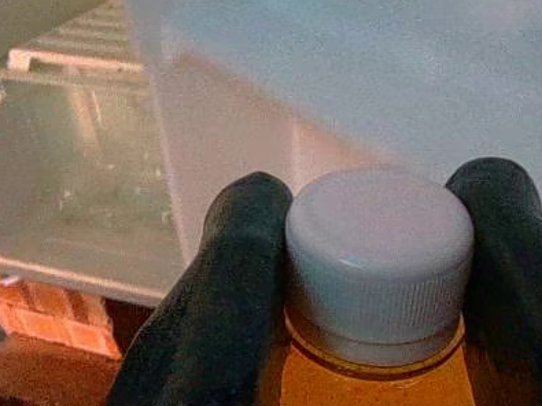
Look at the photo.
Between pixel (453, 73) and the grey cap at (379, 253), the one that comes first in depth is the grey cap at (379, 253).
From the lens, pixel (158, 338) is about 65 millimeters away.
The grey cap at (379, 253) and pixel (158, 338) sit about 30 millimeters from each other.
Compared with pixel (365, 47), pixel (50, 28) is farther from the lens by 502 millimeters.
The z-distance from the camera to pixel (113, 296) is 709 millimeters.
